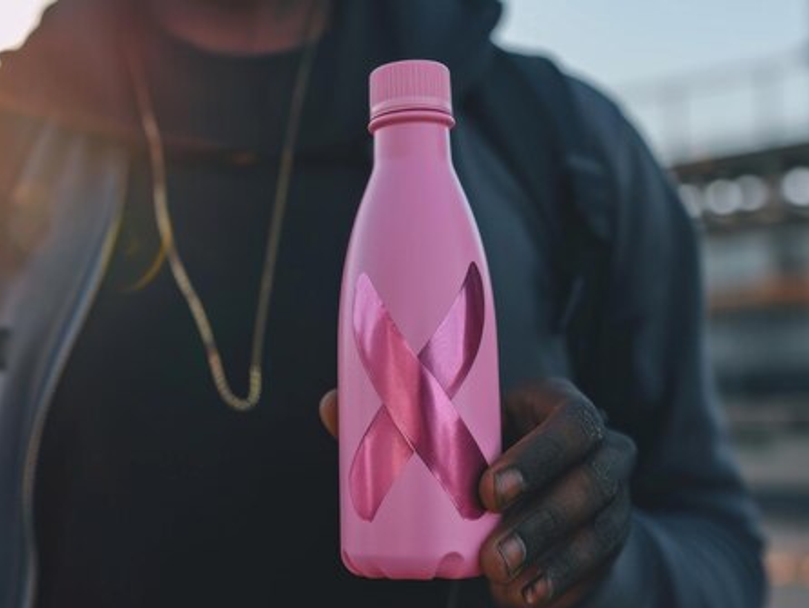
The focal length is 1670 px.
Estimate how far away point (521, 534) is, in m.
0.72
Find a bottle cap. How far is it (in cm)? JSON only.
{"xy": [410, 88], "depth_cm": 74.0}
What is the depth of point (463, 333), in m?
0.74
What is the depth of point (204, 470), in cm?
96.9
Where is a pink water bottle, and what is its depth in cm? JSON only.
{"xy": [414, 347], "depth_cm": 72.9}
